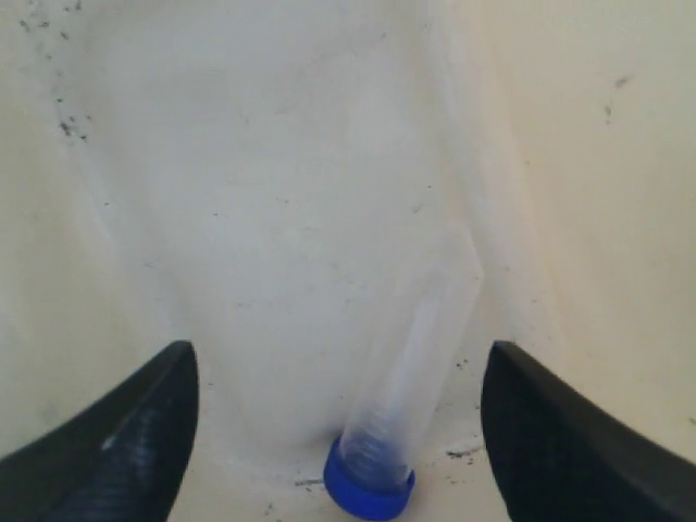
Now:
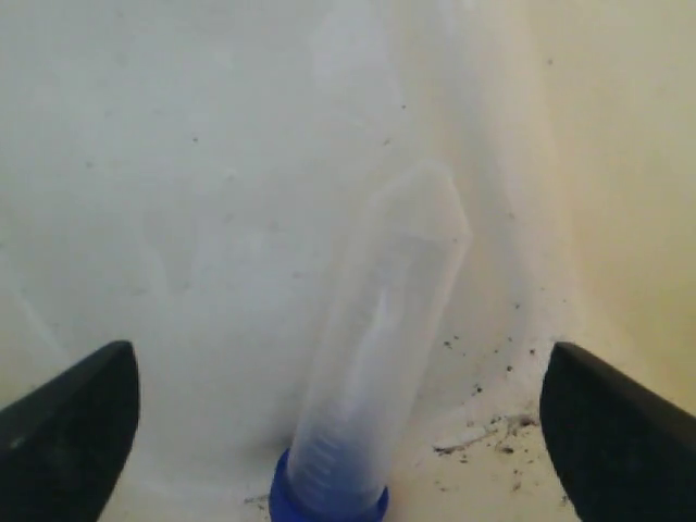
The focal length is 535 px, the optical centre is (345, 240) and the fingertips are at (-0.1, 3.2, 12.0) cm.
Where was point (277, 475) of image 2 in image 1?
[331, 457]
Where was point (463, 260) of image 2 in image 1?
[477, 295]
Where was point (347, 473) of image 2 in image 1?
[388, 449]
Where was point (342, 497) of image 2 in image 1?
[383, 470]
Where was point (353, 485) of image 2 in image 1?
[393, 459]
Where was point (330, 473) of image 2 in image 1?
[375, 449]
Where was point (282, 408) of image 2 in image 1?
[332, 407]
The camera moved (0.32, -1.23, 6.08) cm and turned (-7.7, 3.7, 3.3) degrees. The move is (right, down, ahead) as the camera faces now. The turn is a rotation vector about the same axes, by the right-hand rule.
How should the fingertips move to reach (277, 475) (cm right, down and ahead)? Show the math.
Match in image 1: (331, 457)
Lens distortion: small
With the camera's turn undone = (331, 457) rotated by (7.7, -3.7, -3.3) degrees = (308, 379)
Disparity in y = 379 - 475 = -96 px
Pixels from centre = 379 - 240 = 139 px
Depth = (focal length × move down - pixels from centre × move ahead) / disparity = (535 × (-1.23) - 139 × 6.08) / (-96) = (-658.05 - 845.12) / (-96) = -1503.17 / (-96) = 15.7 cm
Right of the camera = (x - centre x) × depth / focal length = (277 - 345) × 15.7 / 535 = -2.0 cm
Down from the camera = (y - centre y) × depth / focal length = (475 - 240) × 15.7 / 535 = 6.9 cm
Offset = (right, down, depth) - fingertips = (-2.0, 6.9, 15.7) - (-0.1, 3.2, 12.0) = (-1.9, 3.7, 3.7) cm
Would closing now pinch that exact spot? no
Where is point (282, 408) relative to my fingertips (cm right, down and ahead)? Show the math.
Match in image 1: (332, 407)
Lens distortion: small
With the camera's turn undone = (332, 407) rotated by (7.7, -3.7, -3.3) degrees = (306, 333)
Disparity in y = 333 - 408 = -75 px
Pixels from centre = 333 - 240 = 93 px
Depth = (focal length × move down - pixels from centre × move ahead) / disparity = (535 × (-1.23) - 93 × 6.08) / (-75) = (-658.05 - 565.44) / (-75) = -1223.49 / (-75) = 16.3 cm
Right of the camera = (x - centre x) × depth / focal length = (282 - 345) × 16.3 / 535 = -1.9 cm
Down from the camera = (y - centre y) × depth / focal length = (408 - 240) × 16.3 / 535 = 5.1 cm
Offset = (right, down, depth) - fingertips = (-1.9, 5.1, 16.3) - (-0.1, 3.2, 12.0) = (-1.8, 1.9, 4.3) cm
Would closing now pinch that exact spot? no
